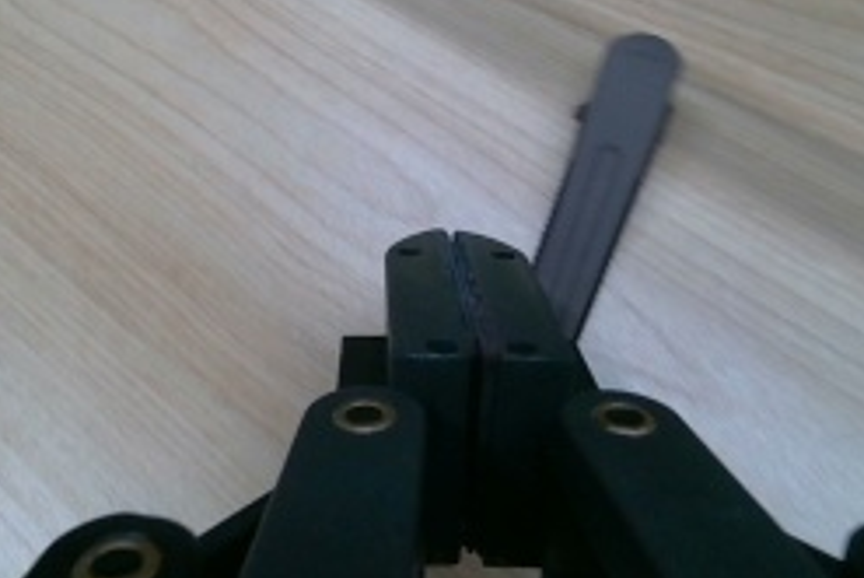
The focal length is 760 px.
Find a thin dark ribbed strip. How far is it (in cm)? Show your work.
Location: (606, 173)
Endpoints: (569, 168), (634, 195)
Size in pixels = √((634 - 569)² + (195 - 168)²) = 70 px
Real size ≈ 1.1 cm
Depth = focal length · real size / size in pixels = 760 · 1.1 / 70 = 11.9 cm
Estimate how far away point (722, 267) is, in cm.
11.4
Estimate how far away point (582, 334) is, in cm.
11.0
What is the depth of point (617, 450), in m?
0.067
